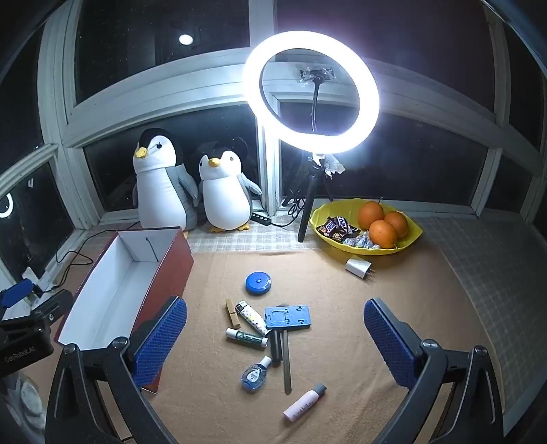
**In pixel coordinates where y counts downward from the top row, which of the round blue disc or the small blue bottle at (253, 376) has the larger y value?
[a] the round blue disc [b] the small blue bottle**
[b]

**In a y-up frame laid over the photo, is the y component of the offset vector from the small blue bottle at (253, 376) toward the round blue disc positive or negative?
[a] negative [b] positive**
[b]

